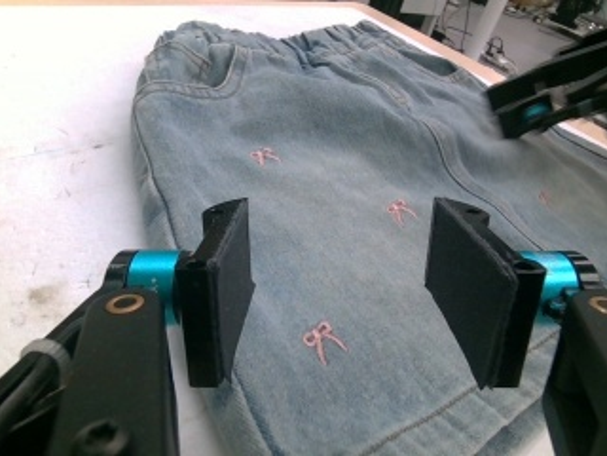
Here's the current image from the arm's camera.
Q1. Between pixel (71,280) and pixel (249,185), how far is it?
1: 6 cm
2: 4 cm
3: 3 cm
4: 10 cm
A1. 4: 10 cm

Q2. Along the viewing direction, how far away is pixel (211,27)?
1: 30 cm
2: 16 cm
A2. 1: 30 cm

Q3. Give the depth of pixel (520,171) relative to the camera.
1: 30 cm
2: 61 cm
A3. 1: 30 cm

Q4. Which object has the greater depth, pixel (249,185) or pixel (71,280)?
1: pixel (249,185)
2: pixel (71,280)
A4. 1: pixel (249,185)

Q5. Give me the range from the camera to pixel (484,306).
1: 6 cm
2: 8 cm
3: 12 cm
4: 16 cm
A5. 2: 8 cm

